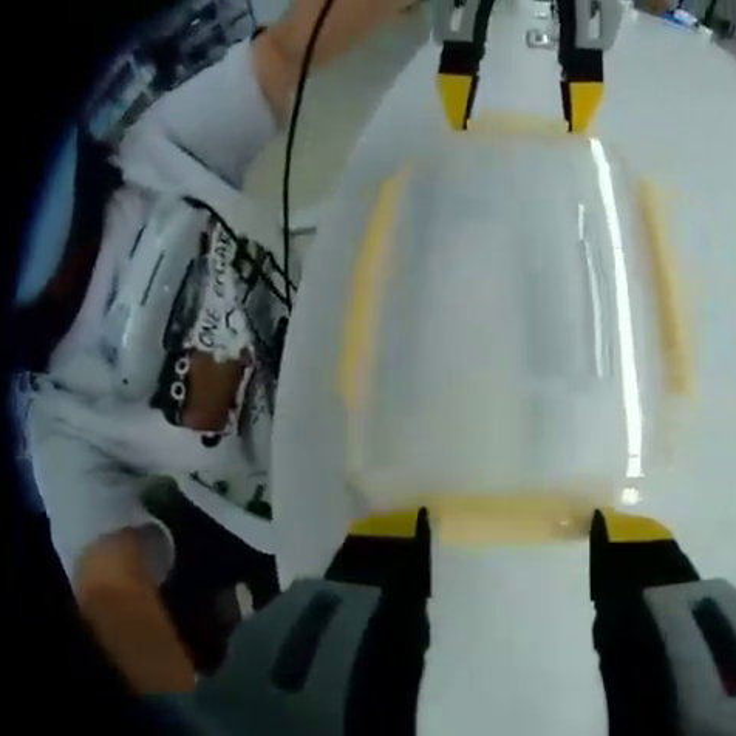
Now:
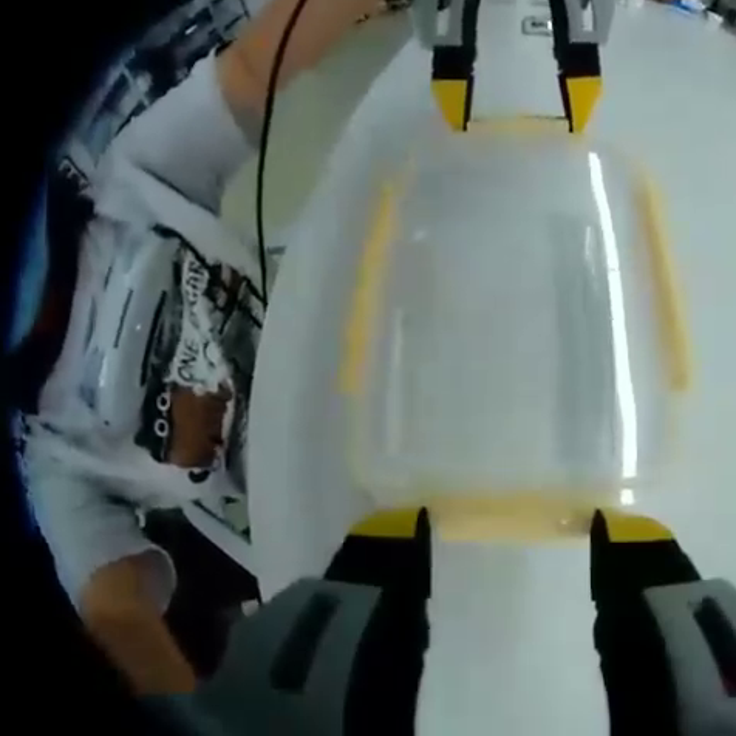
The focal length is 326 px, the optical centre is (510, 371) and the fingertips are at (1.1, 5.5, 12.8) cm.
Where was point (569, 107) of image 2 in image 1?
[570, 110]
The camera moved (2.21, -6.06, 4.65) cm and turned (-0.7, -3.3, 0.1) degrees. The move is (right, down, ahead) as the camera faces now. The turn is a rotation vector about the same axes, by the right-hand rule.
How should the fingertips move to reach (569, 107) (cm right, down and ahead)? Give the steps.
Match in image 1: (570, 110)
Lens distortion: too large to triangulate
Depth ≈ 13.9 cm
Right of the camera ≈ 3.4 cm
Down from the camera ≈ -15.2 cm
Offset = (right, down, depth) - fingertips = (3.4, -15.2, 13.9) - (1.1, 5.5, 12.8) = (2.3, -20.7, 1.1) cm
Between the fingers? no
